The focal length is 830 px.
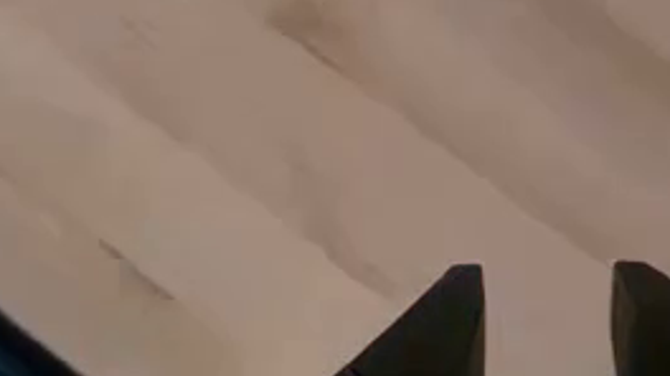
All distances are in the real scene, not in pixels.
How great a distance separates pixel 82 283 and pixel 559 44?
0.572 feet

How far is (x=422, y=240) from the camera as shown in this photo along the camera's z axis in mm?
199

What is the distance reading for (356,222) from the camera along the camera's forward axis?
0.680 ft

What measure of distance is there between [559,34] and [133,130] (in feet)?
0.405

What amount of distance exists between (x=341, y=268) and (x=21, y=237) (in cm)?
11.7

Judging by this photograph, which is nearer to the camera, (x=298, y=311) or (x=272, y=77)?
(x=272, y=77)

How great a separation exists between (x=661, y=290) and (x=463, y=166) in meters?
0.095

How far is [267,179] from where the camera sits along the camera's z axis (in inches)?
8.53

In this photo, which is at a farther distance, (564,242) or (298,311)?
(298,311)

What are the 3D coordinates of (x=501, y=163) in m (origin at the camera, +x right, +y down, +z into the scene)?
(0.037, -0.005, 0.179)

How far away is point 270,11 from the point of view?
0.195 metres

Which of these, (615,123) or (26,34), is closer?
(615,123)

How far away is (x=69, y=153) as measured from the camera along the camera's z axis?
0.251 m

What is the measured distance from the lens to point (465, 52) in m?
0.173

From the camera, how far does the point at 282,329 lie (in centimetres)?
23.6

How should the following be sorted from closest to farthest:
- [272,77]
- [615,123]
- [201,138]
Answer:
[615,123] < [272,77] < [201,138]

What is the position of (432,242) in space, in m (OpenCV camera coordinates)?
(0.024, 0.013, 0.198)

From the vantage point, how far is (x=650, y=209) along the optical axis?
0.542 feet

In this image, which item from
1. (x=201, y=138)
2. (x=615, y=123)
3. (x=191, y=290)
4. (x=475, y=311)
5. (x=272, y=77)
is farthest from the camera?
(x=191, y=290)

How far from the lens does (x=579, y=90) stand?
0.163m

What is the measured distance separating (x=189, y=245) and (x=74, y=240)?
44 millimetres

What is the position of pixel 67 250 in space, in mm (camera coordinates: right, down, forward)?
(-80, 19, 269)

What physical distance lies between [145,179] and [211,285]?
35 mm
